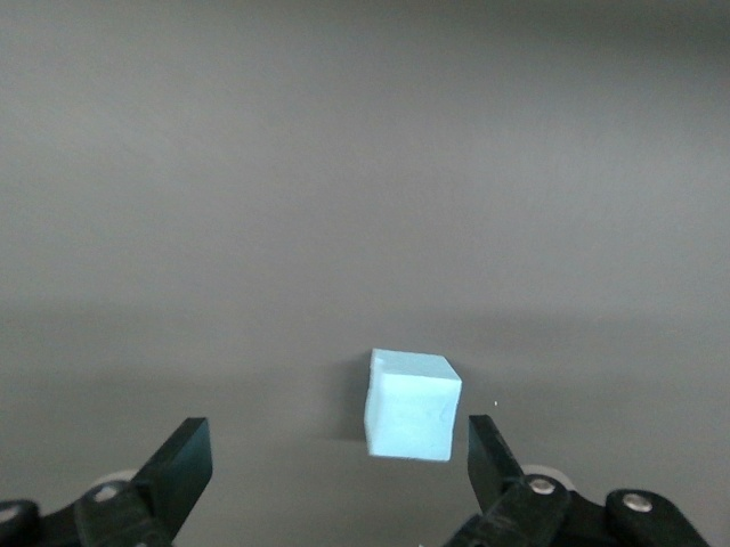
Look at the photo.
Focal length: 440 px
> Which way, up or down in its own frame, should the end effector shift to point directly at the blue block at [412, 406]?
Down
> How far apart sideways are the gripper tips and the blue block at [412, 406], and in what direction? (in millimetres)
Right 40 mm
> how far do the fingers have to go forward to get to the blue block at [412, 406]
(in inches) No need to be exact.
5 in
